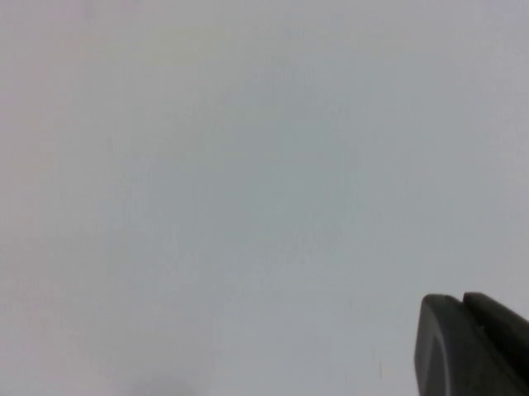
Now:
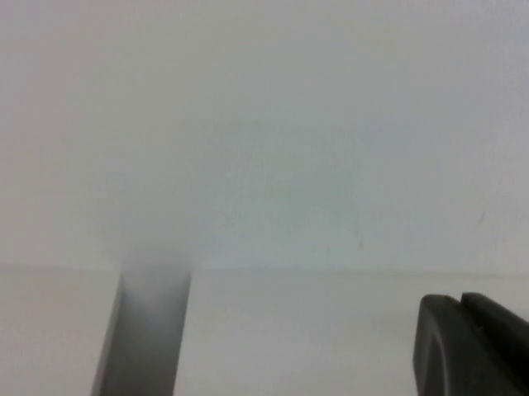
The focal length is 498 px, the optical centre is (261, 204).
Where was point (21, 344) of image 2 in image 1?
out of view
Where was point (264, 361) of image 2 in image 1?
out of view
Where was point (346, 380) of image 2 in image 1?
out of view
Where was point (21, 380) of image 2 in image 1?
out of view
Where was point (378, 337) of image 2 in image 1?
out of view
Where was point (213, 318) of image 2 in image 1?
out of view
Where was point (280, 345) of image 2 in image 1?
out of view
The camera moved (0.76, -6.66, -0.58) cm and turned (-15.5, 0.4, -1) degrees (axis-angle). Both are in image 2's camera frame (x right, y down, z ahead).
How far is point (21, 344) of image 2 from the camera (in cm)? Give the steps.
Match in image 1: out of view, so can't triangulate
Depth ≈ 52.8 cm
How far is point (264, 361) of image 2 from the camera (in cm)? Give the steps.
Match in image 1: out of view, so can't triangulate
Depth ≈ 51.8 cm
